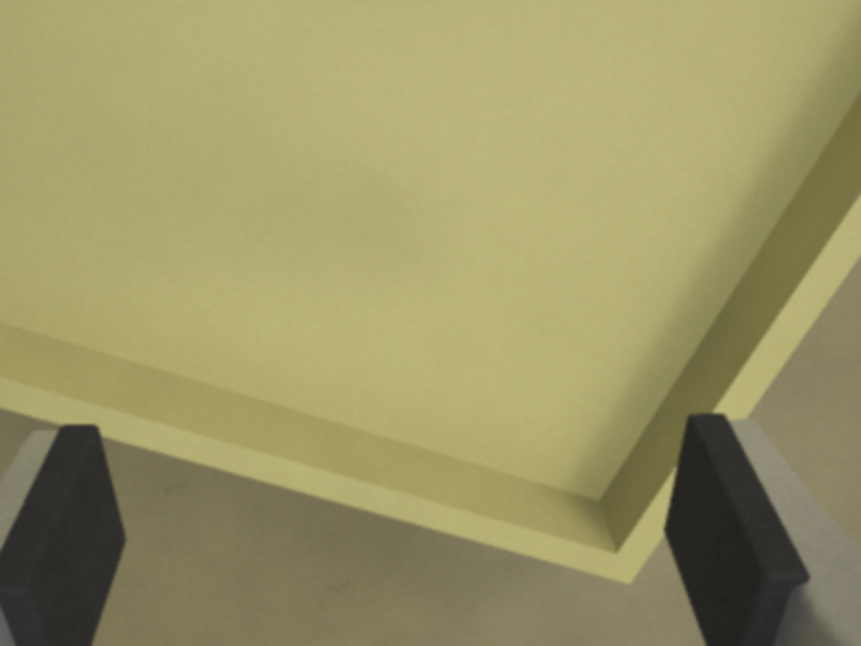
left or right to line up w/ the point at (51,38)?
left
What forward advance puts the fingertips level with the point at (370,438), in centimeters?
6.6 centimeters forward.
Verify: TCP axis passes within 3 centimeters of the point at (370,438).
no
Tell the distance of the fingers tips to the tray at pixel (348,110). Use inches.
About 3.2 inches.
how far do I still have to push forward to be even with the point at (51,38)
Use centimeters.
The point at (51,38): 7.4 centimeters.
